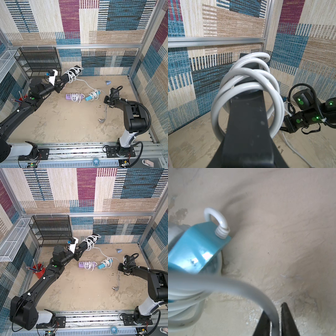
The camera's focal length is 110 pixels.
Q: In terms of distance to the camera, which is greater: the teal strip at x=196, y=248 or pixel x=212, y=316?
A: Between the teal strip at x=196, y=248 and pixel x=212, y=316, the one lying at greater depth is pixel x=212, y=316.
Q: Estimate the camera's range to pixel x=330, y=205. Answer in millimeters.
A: The depth at pixel x=330, y=205 is 102 mm.
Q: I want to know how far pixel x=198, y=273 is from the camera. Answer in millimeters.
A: Looking through the camera, pixel x=198, y=273 is about 129 mm away.
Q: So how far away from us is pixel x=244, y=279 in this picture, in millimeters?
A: Pixel x=244, y=279 sits 153 mm from the camera.
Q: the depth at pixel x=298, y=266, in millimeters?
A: Pixel x=298, y=266 has a depth from the camera of 115 mm.
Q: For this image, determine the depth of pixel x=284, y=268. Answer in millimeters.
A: From the lens, pixel x=284, y=268 is about 124 mm away.
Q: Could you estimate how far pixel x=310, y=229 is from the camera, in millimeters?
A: Measured from the camera, pixel x=310, y=229 is 111 mm away.
